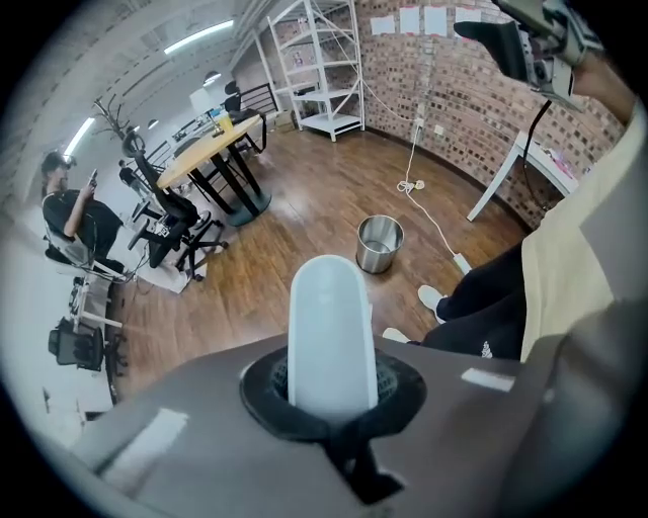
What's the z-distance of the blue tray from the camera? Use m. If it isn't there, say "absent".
absent

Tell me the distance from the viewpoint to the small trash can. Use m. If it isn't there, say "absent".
About 1.007 meters from the camera.

